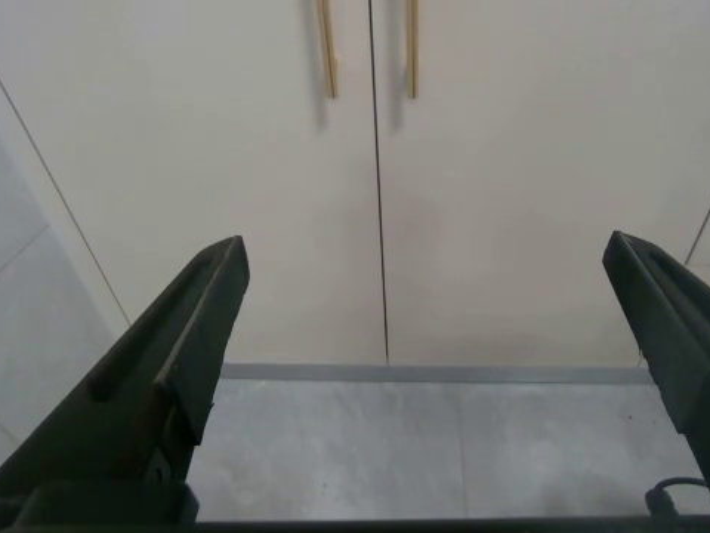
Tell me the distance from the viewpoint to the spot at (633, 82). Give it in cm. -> The z-distance from the camera to the spot at (633, 82) is 47.6 centimeters.
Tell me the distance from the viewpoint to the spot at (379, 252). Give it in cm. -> The z-distance from the camera to the spot at (379, 252) is 65.3 centimeters.
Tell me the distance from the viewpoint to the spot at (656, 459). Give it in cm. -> The z-distance from the camera to the spot at (656, 459) is 75.0 centimeters.
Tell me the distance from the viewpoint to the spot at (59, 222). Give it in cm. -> The z-distance from the camera to the spot at (59, 222) is 66.6 centimeters.
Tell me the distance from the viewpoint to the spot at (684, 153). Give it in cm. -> The z-distance from the camera to the spot at (684, 153) is 51.8 centimeters.
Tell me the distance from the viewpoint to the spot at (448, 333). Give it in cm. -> The z-distance from the camera to the spot at (448, 333) is 74.7 centimeters.
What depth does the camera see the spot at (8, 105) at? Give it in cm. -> The spot at (8, 105) has a depth from the camera of 56.5 centimeters.
